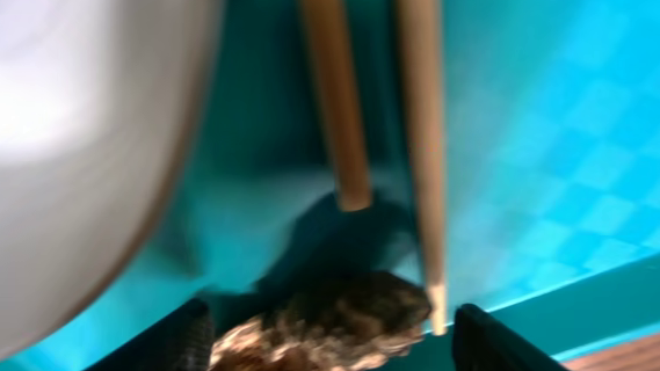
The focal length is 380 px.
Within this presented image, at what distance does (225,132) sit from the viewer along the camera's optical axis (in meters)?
0.083

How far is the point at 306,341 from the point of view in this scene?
88mm

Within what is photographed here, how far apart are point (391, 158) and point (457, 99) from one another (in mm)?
19

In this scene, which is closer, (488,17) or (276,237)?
(488,17)

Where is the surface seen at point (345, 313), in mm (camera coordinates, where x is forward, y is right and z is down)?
(86, 3, 29)

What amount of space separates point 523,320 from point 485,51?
0.084m

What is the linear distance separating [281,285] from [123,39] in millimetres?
72

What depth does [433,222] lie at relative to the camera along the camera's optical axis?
0.094 m

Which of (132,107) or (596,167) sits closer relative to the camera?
(132,107)

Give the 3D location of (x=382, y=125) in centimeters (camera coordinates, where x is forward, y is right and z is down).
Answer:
(8.3, 1.2, -1.3)

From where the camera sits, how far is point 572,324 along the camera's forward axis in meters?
0.110

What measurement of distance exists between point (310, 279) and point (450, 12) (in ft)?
0.247

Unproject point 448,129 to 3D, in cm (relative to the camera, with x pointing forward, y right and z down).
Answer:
(8.5, 2.7, -1.3)

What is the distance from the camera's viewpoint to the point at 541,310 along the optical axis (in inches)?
4.53

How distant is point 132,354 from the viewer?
0.213 feet

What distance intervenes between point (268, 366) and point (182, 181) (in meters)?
0.055

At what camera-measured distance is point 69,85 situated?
7.0 centimetres

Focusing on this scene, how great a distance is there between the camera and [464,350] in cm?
8.8

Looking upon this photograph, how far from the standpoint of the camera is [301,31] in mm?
72

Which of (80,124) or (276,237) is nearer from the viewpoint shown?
(80,124)
